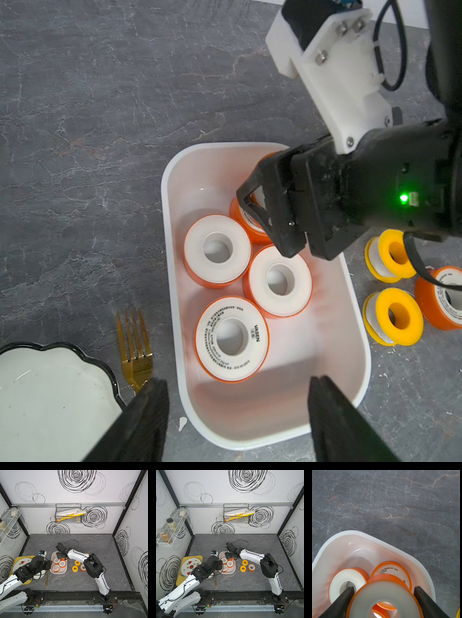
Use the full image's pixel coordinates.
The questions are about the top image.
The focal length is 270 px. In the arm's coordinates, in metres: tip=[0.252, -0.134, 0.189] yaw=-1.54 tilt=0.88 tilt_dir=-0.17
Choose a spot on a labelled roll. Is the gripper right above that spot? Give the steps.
Labelled roll: at (232, 338)
Going straight down, the gripper lands at: (194, 364)
Gap right in the picture ≈ 0.034 m
Gap up in the picture ≈ 0.022 m
Picture right, in the arm's axes = (cos(yaw), sin(yaw)) = (cos(-1.54), sin(-1.54)) = (0.031, -1.000)
Picture up, in the arm's axes = (-sin(yaw), cos(yaw)) = (1.000, 0.031)
Move = gap right * picture right + gap up * picture up = 0.034 * (0.031, -1.000) + 0.022 * (1.000, 0.031) = (0.023, -0.033) m
New position = tip + move = (0.252, -0.134) + (0.023, -0.033) = (0.275, -0.167) m
Length of the move = sqrt(0.023^2 + (-0.033)^2) = 0.040 m
Lined up (within 0.02 m)? 0.040 >= 0.02, so no
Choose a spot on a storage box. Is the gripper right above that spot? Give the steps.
Storage box: at (172, 249)
Going straight down, the gripper lands at: (194, 364)
Gap right in the picture ≈ -0.028 m
Gap up in the picture ≈ 0.086 m
Picture right, in the arm's axes = (cos(yaw), sin(yaw)) = (cos(-1.54), sin(-1.54)) = (0.031, -1.000)
Picture up, in the arm's axes = (-sin(yaw), cos(yaw)) = (1.000, 0.031)
Move = gap right * picture right + gap up * picture up = -0.028 * (0.031, -1.000) + 0.086 * (1.000, 0.031) = (0.085, 0.031) m
New position = tip + move = (0.252, -0.134) + (0.085, 0.031) = (0.337, -0.103) m
Length of the move = sqrt(0.085^2 + 0.031^2) = 0.090 m
Lined up (within 0.02 m)? 0.090 >= 0.02, so no
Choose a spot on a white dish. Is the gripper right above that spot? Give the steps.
White dish: at (19, 408)
Going straight down, the gripper lands at: (194, 364)
Gap right in the picture ≈ -0.137 m
Gap up in the picture ≈ -0.028 m
Picture right, in the arm's axes = (cos(yaw), sin(yaw)) = (cos(-1.54), sin(-1.54)) = (0.031, -1.000)
Picture up, in the arm's axes = (-sin(yaw), cos(yaw)) = (1.000, 0.031)
Move = gap right * picture right + gap up * picture up = -0.137 * (0.031, -1.000) + (-0.028) * (1.000, 0.031) = (-0.032, 0.136) m
New position = tip + move = (0.252, -0.134) + (-0.032, 0.136) = (0.220, 0.002) m
Length of the move = sqrt((-0.032)^2 + 0.136^2) = 0.140 m
Lined up (within 0.02 m)? 0.140 >= 0.02, so no
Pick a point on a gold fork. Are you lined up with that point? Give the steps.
Gold fork: at (134, 346)
Going straight down, the gripper lands at: (194, 364)
Gap right in the picture ≈ -0.056 m
Gap up in the picture ≈ 0.016 m
Picture right, in the arm's axes = (cos(yaw), sin(yaw)) = (cos(-1.54), sin(-1.54)) = (0.031, -1.000)
Picture up, in the arm's axes = (-sin(yaw), cos(yaw)) = (1.000, 0.031)
Move = gap right * picture right + gap up * picture up = -0.056 * (0.031, -1.000) + 0.016 * (1.000, 0.031) = (0.014, 0.056) m
New position = tip + move = (0.252, -0.134) + (0.014, 0.056) = (0.266, -0.078) m
Length of the move = sqrt(0.014^2 + 0.056^2) = 0.058 m
Lined up (within 0.02 m)? 0.058 >= 0.02, so no
